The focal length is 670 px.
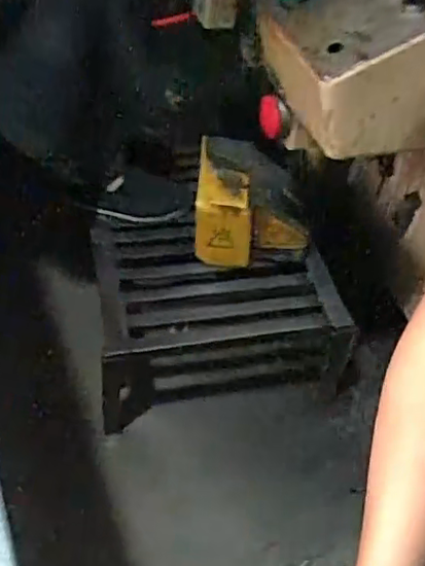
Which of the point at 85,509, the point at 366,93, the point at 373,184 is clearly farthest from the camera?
the point at 373,184

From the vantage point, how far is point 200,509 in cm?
125.4

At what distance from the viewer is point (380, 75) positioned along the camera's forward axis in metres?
0.832

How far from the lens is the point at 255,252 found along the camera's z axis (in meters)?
1.295

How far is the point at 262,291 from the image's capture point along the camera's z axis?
125.5 centimetres

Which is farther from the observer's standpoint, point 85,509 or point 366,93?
point 85,509

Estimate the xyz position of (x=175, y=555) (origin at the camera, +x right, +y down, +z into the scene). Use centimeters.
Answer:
(-6.7, 49.2, 119.8)

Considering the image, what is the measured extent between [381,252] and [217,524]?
0.667 m

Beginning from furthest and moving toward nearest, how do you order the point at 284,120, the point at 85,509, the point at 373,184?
the point at 373,184, the point at 85,509, the point at 284,120

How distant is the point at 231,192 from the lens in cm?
125.1

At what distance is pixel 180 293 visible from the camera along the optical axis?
1266 mm

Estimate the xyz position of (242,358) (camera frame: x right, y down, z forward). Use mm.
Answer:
(63, 160, 1408)

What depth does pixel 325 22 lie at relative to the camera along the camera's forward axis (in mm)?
853

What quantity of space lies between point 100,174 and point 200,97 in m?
0.280

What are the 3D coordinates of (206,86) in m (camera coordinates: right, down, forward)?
(-0.011, -0.355, 1.211)

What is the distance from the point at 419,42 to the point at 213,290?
604mm

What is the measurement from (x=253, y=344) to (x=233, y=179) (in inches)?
13.50

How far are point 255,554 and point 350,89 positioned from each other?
0.836 metres

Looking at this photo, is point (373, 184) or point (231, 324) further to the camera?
point (373, 184)

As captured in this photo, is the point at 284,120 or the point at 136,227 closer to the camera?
the point at 284,120

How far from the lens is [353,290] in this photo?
148.0 cm

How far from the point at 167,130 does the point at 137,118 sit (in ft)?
0.219

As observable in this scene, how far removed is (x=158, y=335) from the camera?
119.8 centimetres
